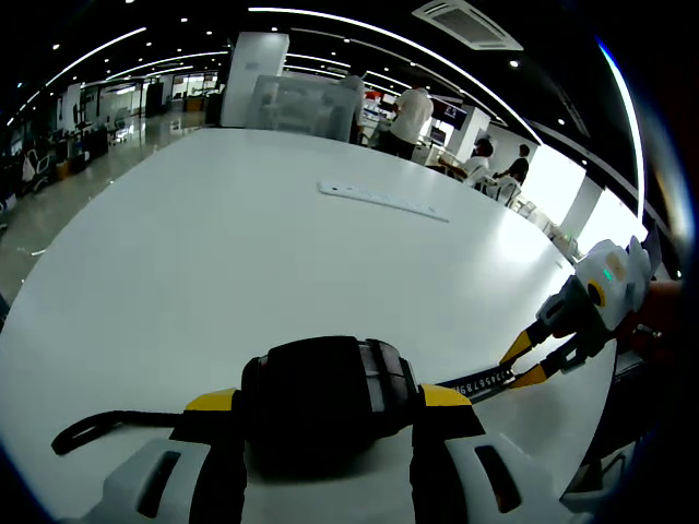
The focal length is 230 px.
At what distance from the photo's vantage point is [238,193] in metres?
0.298

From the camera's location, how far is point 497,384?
166 mm

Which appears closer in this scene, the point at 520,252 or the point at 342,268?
the point at 342,268

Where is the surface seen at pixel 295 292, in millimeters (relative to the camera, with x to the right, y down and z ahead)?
(-37, 14, 199)

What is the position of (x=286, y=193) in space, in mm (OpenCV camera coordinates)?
(-76, -122, 325)

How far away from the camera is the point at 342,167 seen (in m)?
0.467

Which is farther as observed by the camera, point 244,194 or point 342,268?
point 244,194

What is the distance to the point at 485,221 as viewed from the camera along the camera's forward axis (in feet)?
1.629

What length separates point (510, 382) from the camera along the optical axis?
0.168 meters

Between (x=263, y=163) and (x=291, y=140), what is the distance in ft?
0.815

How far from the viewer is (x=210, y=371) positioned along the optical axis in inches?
5.17

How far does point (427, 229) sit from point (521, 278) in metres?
0.216

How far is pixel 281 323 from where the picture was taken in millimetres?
174

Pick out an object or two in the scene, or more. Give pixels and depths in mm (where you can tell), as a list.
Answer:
- black tape measure case (322, 382): 69 mm
- black strap (99, 427)

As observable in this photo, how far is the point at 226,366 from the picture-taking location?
0.138 meters

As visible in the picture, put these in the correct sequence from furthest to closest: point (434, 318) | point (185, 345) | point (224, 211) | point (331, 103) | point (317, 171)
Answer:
point (331, 103), point (317, 171), point (224, 211), point (434, 318), point (185, 345)

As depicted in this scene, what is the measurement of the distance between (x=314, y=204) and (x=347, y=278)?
0.473 ft

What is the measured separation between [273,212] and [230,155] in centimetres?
26.4
